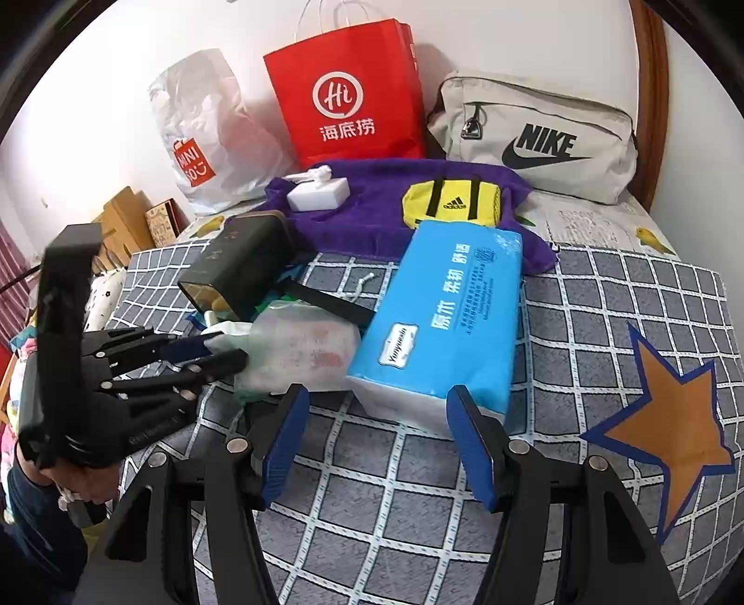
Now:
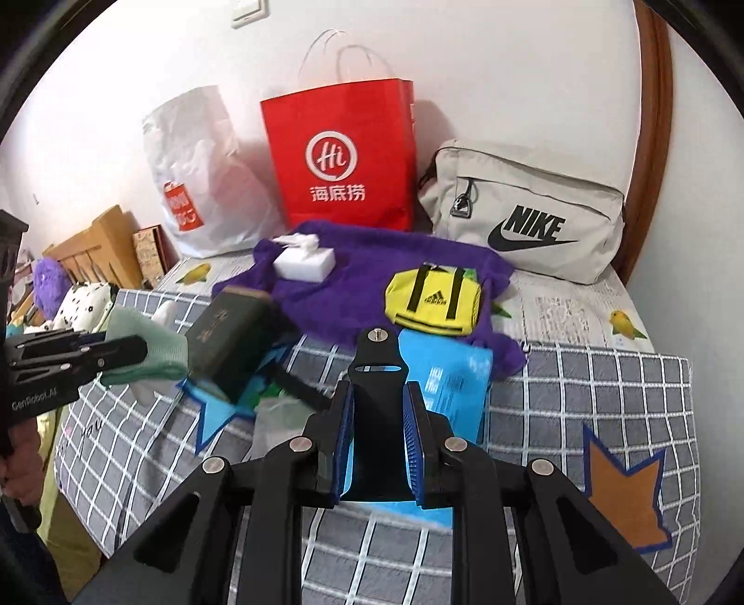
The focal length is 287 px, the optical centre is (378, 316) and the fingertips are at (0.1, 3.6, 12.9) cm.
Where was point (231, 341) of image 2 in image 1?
[241, 255]
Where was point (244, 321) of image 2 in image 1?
[255, 236]
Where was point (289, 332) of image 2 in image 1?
[304, 251]
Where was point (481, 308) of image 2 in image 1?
[502, 209]
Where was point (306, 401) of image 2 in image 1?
[323, 307]
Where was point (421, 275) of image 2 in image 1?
[438, 185]
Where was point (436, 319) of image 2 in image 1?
[457, 219]
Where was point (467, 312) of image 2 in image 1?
[489, 211]
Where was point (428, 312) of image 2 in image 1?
[449, 215]
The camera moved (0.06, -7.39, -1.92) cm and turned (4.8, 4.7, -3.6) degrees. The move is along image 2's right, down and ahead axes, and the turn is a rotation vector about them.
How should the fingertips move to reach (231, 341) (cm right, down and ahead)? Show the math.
Same point in image 1: (241, 255)
Lens distortion: too large to triangulate
Depth ≈ 26.4 cm
Right of the camera ≈ -14.9 cm
Down from the camera ≈ 2.5 cm
Offset = (right, down, depth) - fingertips = (-14.9, 2.5, 26.4) - (0.1, 3.6, 12.9) = (-15.0, -1.1, 13.5) cm
Between the fingers? no
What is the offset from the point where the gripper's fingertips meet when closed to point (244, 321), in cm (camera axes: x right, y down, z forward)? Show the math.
Same point in image 1: (255, 236)
Lens distortion: too large to triangulate
Depth ≈ 28.2 cm
Right of the camera ≈ -14.2 cm
Down from the camera ≈ 0.5 cm
Offset = (right, down, depth) - fingertips = (-14.2, 0.5, 28.2) - (0.1, 3.6, 12.9) = (-14.3, -3.1, 15.3) cm
Between the fingers? no
